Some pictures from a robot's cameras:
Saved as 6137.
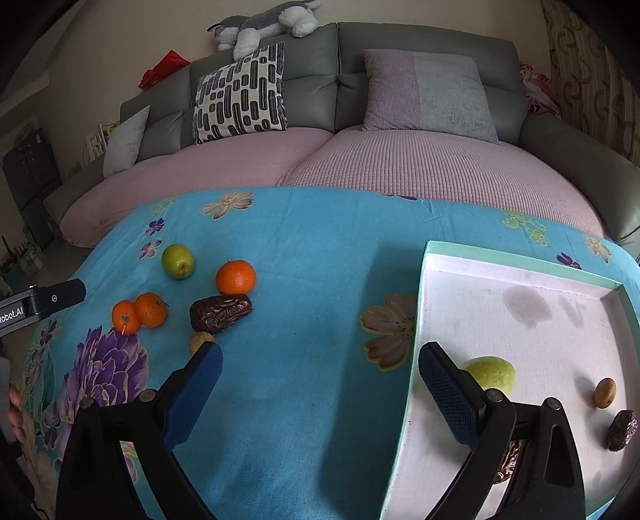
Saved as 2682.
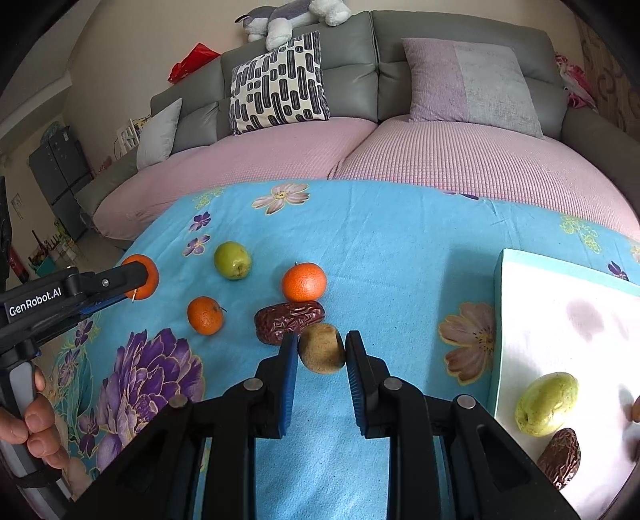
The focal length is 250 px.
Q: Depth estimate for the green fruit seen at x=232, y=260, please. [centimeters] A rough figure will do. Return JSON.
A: {"answer_cm": 23}
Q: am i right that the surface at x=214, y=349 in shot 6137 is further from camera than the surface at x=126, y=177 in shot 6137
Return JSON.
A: {"answer": false}
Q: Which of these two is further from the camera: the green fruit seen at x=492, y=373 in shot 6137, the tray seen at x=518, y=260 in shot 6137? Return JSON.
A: {"answer": "tray"}
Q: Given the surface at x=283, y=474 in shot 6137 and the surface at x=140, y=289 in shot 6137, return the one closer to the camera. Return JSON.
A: {"answer": "surface at x=283, y=474 in shot 6137"}
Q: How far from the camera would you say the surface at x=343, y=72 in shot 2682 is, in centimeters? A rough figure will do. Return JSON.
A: {"answer_cm": 67}
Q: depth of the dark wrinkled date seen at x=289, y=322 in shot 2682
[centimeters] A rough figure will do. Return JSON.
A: {"answer_cm": 18}
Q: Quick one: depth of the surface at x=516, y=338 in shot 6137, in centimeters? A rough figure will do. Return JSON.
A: {"answer_cm": 14}
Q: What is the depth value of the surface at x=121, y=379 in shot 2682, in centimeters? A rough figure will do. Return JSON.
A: {"answer_cm": 18}
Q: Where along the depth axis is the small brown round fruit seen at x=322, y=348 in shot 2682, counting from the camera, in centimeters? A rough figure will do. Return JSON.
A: {"answer_cm": 11}
